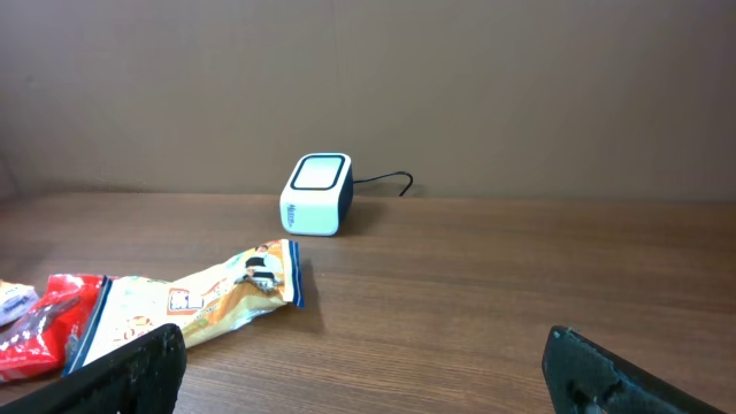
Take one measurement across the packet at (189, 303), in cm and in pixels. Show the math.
True size ≈ 20.8 cm
Opposite edges: (88, 327), (300, 277)
Size in pixels = √((300 - 88)² + (327 - 277)²) = 218 px
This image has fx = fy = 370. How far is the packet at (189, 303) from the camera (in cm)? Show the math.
Depth = focal length · true size / size in pixels = 370 · 20.8 / 218 = 35.3 cm
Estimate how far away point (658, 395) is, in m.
0.060
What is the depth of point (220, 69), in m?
0.636
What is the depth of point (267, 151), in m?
0.681
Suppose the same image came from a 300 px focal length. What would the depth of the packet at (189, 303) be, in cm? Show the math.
Depth = focal length · true size / size in pixels = 300 · 20.8 / 218 = 28.6 cm
